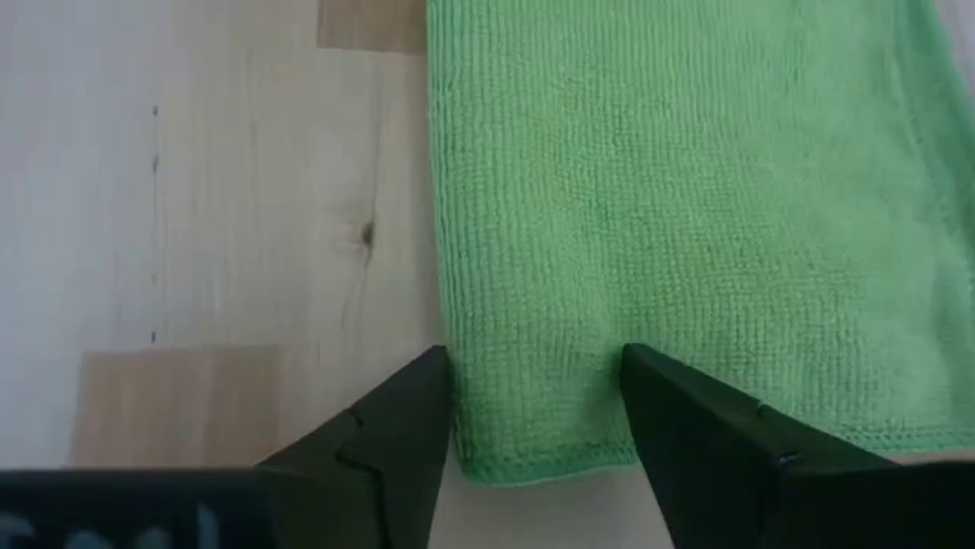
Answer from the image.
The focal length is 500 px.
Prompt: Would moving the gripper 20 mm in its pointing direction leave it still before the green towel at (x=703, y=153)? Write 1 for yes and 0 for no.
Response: 1

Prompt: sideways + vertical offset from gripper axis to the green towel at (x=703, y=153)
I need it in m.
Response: right: 0.045 and up: 0.040

